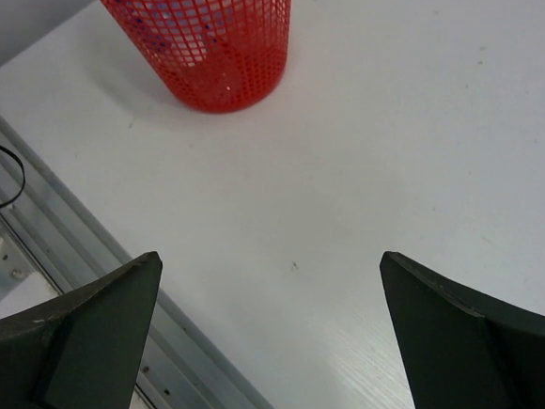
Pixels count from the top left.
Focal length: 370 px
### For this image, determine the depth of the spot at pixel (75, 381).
About 0.087m

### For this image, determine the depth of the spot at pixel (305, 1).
About 0.575m

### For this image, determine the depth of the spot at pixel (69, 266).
About 0.427m

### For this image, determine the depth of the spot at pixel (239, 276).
About 0.401m

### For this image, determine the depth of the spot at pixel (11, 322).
About 0.083m

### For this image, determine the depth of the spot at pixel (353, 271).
About 0.391m

